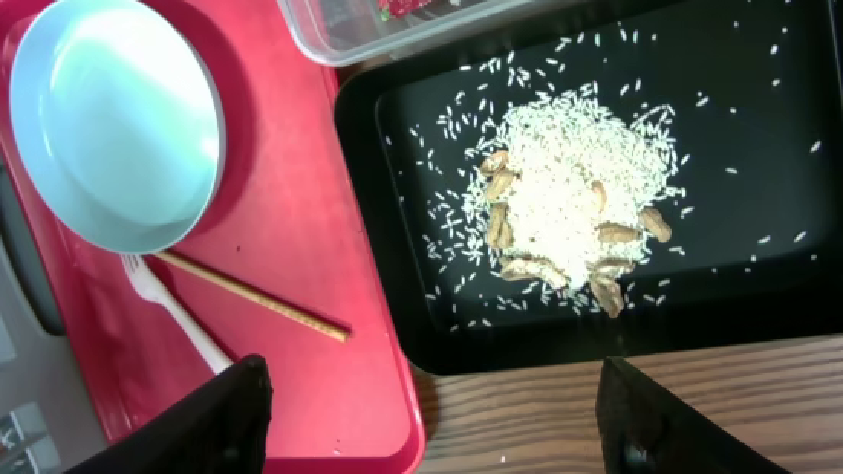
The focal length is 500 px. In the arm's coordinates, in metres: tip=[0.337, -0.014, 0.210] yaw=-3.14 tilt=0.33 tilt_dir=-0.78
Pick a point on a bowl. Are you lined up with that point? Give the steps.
Bowl: at (117, 112)
Going straight down, the gripper lands at: (517, 188)
Offset right in the image ≈ -0.293 m
Offset up in the image ≈ 0.041 m
Image right, in the arm's axes = (cos(yaw), sin(yaw)) = (cos(-3.14), sin(-3.14)) = (-1.000, -0.002)
Image up, in the arm's axes = (-sin(yaw), cos(yaw)) = (0.002, -1.000)
Move = offset right · image right + offset up · image up = -0.293 · (-1.000, -0.002) + 0.041 · (0.002, -1.000) = (0.293, -0.040) m
New position = tip + move = (0.337, -0.014) + (0.293, -0.040) = (0.630, -0.054) m
Distance to move = √(0.293² + (-0.040)²) = 0.296 m
Lined up (within 0.02 m)? 0.296 ≥ 0.02, so no
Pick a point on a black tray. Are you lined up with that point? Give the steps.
Black tray: at (837, 282)
Going straight down, the gripper lands at: (517, 188)
Offset right in the image ≈ 0.175 m
Offset up in the image ≈ -0.043 m
Image right, in the arm's axes = (cos(yaw), sin(yaw)) = (cos(-3.14), sin(-3.14)) = (-1.000, -0.002)
Image up, in the arm's axes = (-sin(yaw), cos(yaw)) = (0.002, -1.000)
Move = offset right · image right + offset up · image up = 0.175 · (-1.000, -0.002) + (-0.043) · (0.002, -1.000) = (-0.175, 0.043) m
New position = tip + move = (0.337, -0.014) + (-0.175, 0.043) = (0.162, 0.029) m
Distance to move = √((-0.175)² + 0.043²) = 0.180 m
Lined up (within 0.02 m)? 0.180 ≥ 0.02, so no
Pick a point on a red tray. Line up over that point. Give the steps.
Red tray: at (279, 236)
Going straight down, the gripper lands at: (517, 188)
Offset right in the image ≈ -0.167 m
Offset up in the image ≈ -0.045 m
Image right, in the arm's axes = (cos(yaw), sin(yaw)) = (cos(-3.14), sin(-3.14)) = (-1.000, -0.002)
Image up, in the arm's axes = (-sin(yaw), cos(yaw)) = (0.002, -1.000)
Move = offset right · image right + offset up · image up = -0.167 · (-1.000, -0.002) + (-0.045) · (0.002, -1.000) = (0.167, 0.045) m
New position = tip + move = (0.337, -0.014) + (0.167, 0.045) = (0.504, 0.031) m
Distance to move = √(0.167² + 0.045²) = 0.173 m
Lined up already (within 0.02 m)? 0.173 ≥ 0.02, so no
